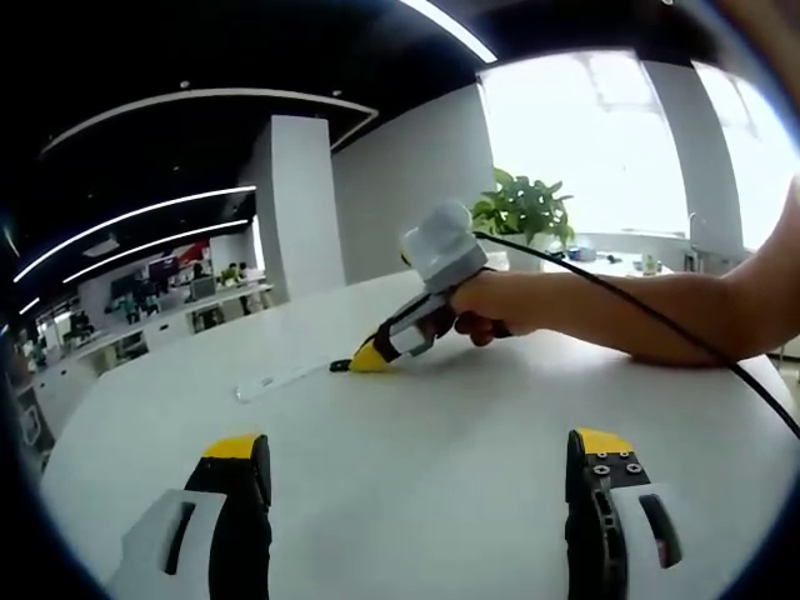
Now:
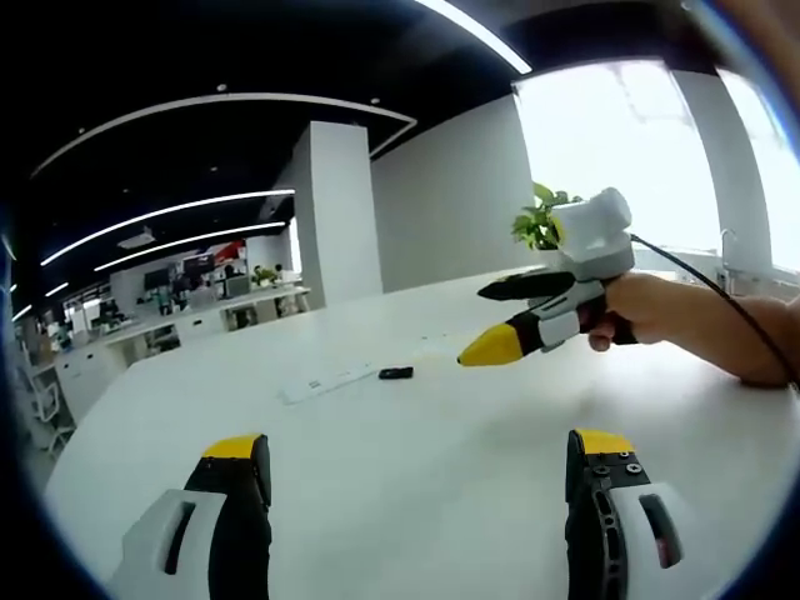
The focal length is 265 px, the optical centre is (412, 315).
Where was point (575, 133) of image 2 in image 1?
[539, 120]
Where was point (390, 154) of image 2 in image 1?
[351, 146]
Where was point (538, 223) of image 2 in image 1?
[497, 208]
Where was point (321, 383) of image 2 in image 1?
[275, 379]
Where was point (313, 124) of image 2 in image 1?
[274, 118]
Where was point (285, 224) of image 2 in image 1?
[248, 221]
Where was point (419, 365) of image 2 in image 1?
hidden
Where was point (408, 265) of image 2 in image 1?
[371, 257]
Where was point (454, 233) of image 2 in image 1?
[416, 222]
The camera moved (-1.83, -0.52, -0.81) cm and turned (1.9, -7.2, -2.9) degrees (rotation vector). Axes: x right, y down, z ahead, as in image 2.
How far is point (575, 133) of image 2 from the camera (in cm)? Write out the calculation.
In image 1: (539, 120)
Lens distortion: too large to triangulate
Estimated depth ≈ 156.3 cm
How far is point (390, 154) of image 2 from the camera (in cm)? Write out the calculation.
In image 1: (351, 146)
Lens distortion: too large to triangulate
Estimated depth ≈ 311.2 cm
